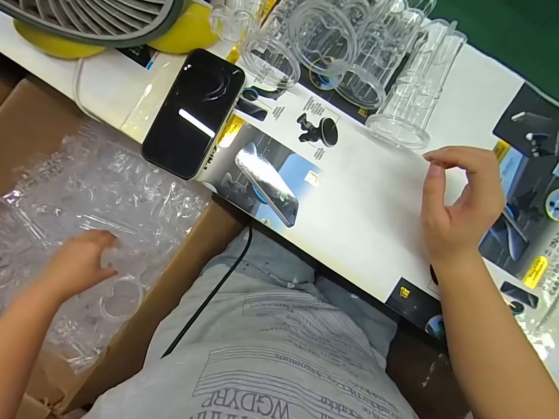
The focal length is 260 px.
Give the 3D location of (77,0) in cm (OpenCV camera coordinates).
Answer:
(-19.1, -19.9, 24.6)

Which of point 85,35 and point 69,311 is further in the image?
point 69,311

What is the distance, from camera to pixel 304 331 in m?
0.350

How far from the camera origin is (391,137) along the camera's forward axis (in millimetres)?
314

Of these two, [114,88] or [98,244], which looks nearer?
[114,88]

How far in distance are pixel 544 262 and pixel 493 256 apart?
67mm

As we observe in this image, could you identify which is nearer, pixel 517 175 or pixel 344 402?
pixel 344 402

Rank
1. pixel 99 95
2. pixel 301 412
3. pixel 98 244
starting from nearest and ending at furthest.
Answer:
1. pixel 301 412
2. pixel 99 95
3. pixel 98 244

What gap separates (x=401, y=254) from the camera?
326mm

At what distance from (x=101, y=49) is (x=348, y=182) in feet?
1.141

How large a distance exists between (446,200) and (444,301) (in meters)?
0.120

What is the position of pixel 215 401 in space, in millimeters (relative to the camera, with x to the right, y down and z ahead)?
(-49, 149, 201)

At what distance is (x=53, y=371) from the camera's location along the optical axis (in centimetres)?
51.9

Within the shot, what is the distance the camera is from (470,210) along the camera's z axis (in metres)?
0.234

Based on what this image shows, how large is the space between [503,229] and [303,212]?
10.26 inches

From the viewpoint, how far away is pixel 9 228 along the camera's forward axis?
533 mm

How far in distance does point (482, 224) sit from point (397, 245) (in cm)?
10.1

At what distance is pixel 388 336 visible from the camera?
1.614ft

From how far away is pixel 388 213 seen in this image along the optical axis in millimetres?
326

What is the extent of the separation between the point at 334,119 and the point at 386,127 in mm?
64

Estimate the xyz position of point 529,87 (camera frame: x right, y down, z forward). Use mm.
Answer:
(319, -156, 331)

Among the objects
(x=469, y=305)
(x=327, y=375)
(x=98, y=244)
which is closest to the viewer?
(x=327, y=375)

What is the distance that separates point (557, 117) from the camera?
33.8 centimetres
